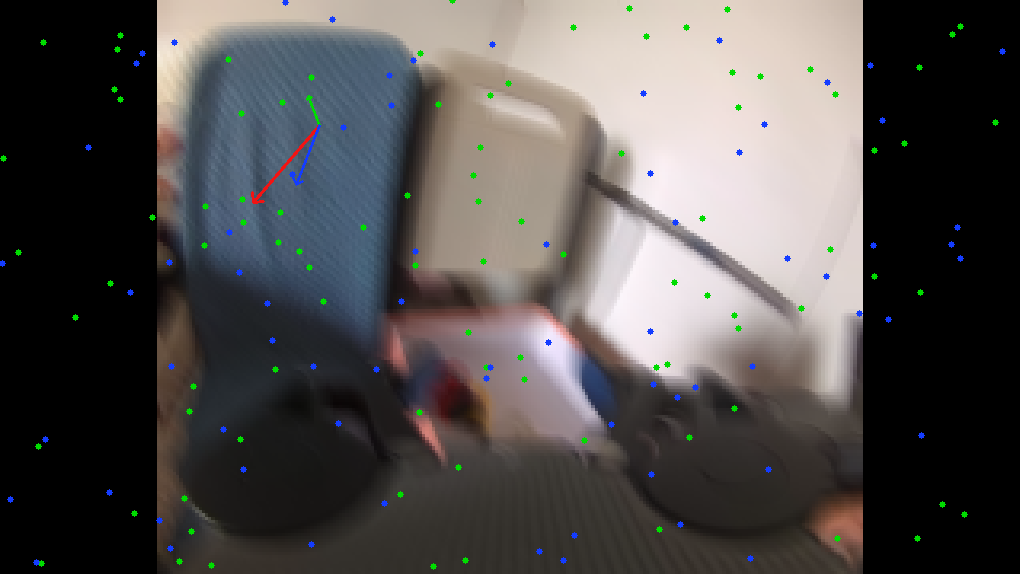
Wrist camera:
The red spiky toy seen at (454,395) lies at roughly 18.2 in from the camera.
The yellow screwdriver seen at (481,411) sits 20.0 in from the camera.
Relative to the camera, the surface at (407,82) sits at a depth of 14.9 in.
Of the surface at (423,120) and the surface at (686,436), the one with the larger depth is the surface at (423,120).
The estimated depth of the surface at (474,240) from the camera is 21.3 in.
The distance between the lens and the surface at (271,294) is 16.5 in.
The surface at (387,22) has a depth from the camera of 40.1 in.
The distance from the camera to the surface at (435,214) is 19.2 in.
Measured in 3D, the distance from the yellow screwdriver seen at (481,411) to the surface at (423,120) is 17.7 in.
